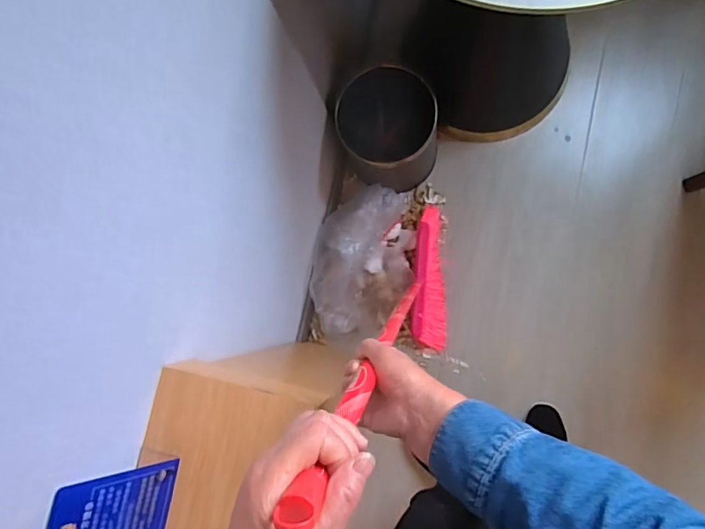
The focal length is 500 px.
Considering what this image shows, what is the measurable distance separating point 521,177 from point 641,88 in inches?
12.44

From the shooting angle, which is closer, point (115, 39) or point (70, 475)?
point (115, 39)

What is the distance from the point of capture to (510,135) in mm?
1142

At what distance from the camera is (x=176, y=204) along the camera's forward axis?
57.2cm

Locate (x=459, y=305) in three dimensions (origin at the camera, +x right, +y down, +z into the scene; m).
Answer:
(0.262, 0.099, 1.212)

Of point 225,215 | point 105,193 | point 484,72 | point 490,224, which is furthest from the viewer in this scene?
point 490,224

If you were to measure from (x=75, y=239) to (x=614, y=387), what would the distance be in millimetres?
1100

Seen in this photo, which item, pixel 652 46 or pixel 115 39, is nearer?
pixel 115 39

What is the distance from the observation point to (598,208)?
1.118 metres

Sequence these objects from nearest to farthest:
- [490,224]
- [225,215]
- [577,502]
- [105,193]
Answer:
[577,502] → [105,193] → [225,215] → [490,224]

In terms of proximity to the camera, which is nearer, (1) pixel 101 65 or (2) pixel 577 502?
(2) pixel 577 502

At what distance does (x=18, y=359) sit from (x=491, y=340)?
0.983m

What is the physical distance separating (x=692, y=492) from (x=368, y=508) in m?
0.706

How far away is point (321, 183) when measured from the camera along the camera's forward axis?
1.113m

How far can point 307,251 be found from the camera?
1.132 metres

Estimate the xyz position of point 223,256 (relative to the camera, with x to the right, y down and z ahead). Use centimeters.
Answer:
(-18.3, -1.3, 72.6)

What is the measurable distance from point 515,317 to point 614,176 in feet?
1.279

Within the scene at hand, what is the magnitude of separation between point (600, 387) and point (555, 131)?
588 mm

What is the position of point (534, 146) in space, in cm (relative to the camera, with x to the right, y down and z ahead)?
(42.3, -27.5, 113.6)

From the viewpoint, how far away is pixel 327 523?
0.276 metres

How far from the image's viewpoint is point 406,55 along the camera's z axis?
1.110 meters

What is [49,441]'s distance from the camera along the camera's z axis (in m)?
0.465

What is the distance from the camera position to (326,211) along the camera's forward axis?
1.187 meters
